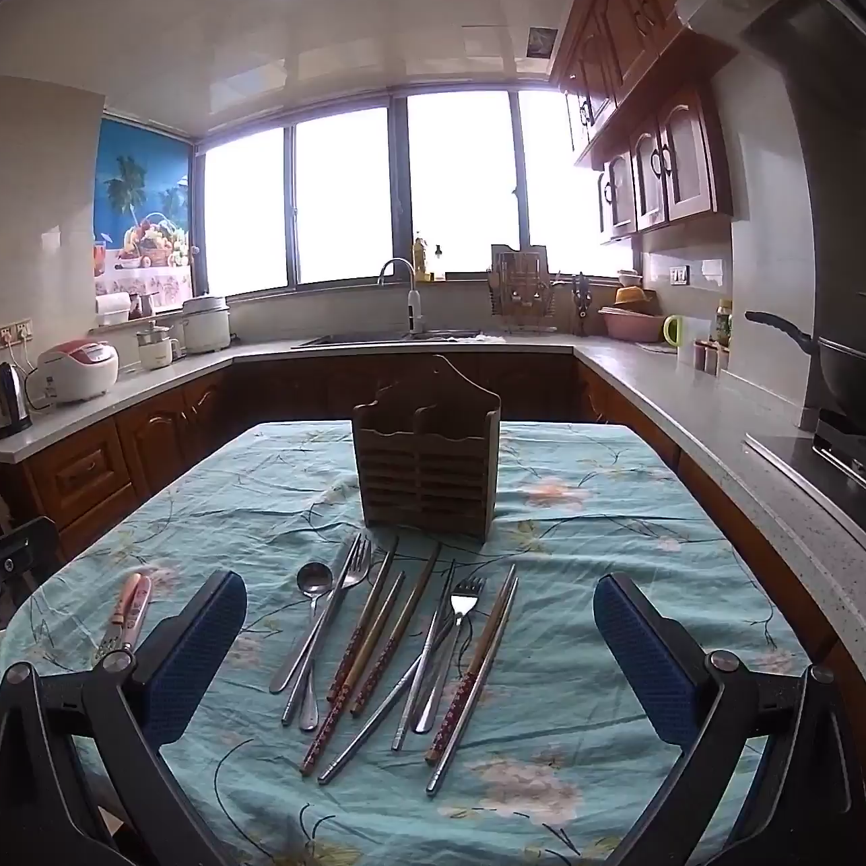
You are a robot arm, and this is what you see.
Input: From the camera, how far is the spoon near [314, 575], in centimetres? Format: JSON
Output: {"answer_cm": 37.5}
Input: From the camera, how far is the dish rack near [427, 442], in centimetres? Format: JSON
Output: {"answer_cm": 41.3}
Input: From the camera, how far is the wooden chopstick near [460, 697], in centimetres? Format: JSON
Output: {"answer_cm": 25.0}
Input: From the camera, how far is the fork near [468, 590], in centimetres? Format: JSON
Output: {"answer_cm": 35.9}
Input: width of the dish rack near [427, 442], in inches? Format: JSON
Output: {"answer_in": 5.9}
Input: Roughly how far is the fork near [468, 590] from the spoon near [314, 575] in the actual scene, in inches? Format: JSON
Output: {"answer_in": 5.7}
